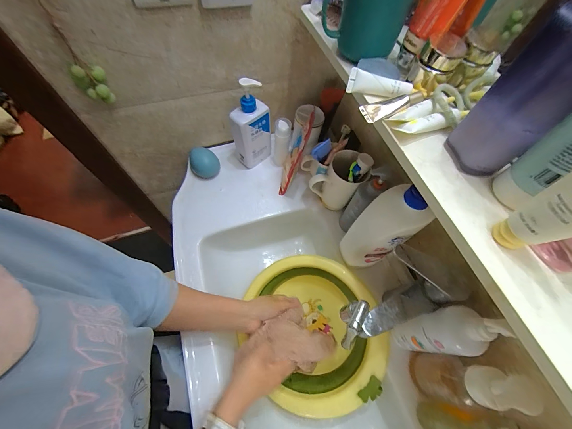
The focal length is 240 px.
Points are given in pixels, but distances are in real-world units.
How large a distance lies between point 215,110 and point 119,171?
0.293 m

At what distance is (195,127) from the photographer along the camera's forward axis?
0.572m

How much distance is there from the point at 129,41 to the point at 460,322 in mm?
645

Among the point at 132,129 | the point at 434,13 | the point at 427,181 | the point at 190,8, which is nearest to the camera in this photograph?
the point at 427,181

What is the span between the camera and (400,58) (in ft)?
1.109

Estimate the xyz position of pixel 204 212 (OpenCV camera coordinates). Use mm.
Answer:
(-190, -5, 564)

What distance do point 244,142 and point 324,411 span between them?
561 millimetres

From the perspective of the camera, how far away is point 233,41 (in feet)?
1.445

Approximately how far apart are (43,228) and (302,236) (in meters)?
0.503

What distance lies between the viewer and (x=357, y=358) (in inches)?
18.51

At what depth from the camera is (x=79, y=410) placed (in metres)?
0.189

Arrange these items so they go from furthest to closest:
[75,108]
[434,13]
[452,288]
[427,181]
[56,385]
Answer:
1. [75,108]
2. [452,288]
3. [434,13]
4. [427,181]
5. [56,385]

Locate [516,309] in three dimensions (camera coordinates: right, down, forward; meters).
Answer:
(0.188, 0.078, 0.198)

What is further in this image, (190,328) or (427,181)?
(190,328)

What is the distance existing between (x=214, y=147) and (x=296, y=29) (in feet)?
1.060

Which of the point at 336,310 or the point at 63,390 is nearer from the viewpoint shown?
the point at 63,390

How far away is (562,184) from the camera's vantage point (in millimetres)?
175

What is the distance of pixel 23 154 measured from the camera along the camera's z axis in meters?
1.599

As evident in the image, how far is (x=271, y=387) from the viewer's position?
356 millimetres

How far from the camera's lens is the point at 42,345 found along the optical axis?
0.181m

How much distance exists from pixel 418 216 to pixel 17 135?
2.423m

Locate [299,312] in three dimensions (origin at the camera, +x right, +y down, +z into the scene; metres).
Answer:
(0.027, 0.193, 0.479)

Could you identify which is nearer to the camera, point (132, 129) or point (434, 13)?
point (434, 13)
